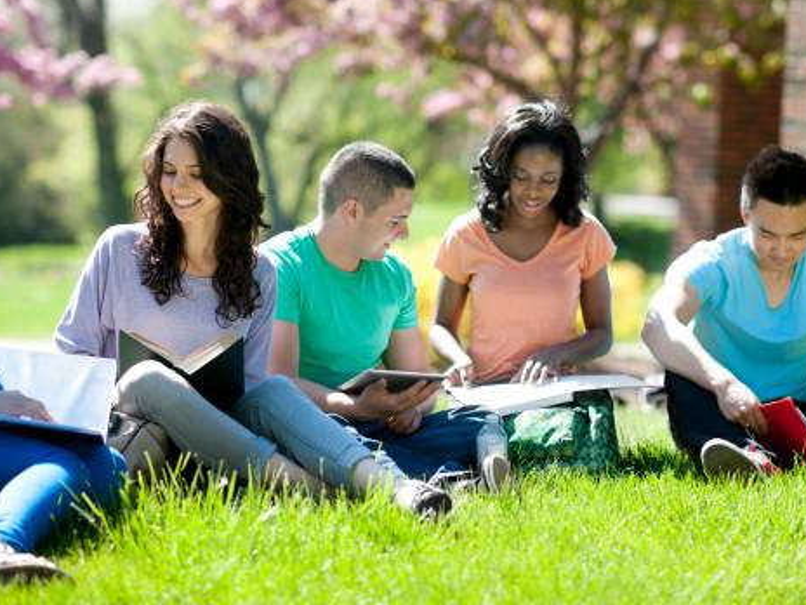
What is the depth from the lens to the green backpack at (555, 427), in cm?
1024.2
